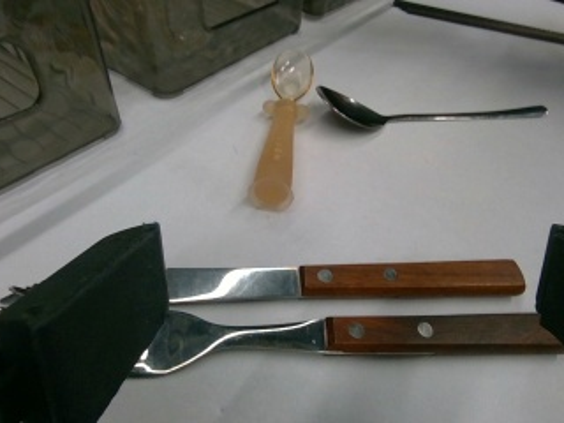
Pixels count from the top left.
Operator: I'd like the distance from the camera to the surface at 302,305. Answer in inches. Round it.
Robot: 6 inches
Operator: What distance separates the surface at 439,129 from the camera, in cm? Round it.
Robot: 25 centimeters
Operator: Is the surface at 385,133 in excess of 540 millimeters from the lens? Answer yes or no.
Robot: No
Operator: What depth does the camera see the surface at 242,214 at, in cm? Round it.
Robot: 18 centimeters
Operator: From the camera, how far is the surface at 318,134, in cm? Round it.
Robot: 23 centimeters
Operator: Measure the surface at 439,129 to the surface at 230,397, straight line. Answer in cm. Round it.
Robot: 20 centimeters
